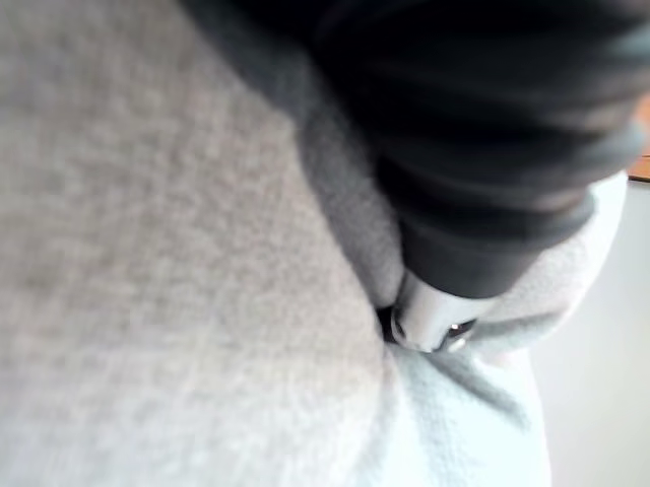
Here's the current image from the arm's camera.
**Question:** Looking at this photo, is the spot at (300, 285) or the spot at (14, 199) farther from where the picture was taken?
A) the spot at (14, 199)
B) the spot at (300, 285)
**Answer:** B) the spot at (300, 285)

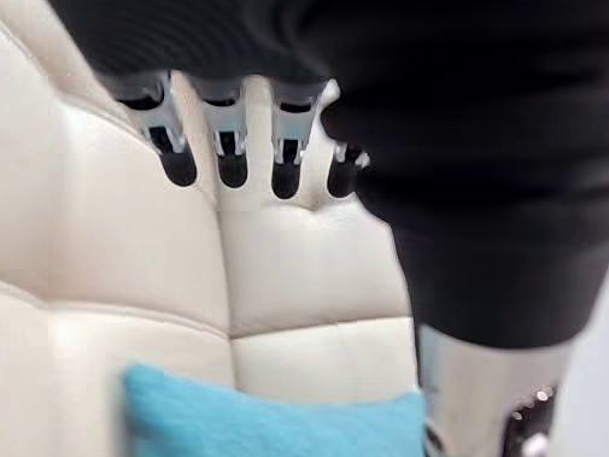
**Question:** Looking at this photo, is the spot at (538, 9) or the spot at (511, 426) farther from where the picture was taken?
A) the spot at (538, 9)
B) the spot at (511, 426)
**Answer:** B) the spot at (511, 426)

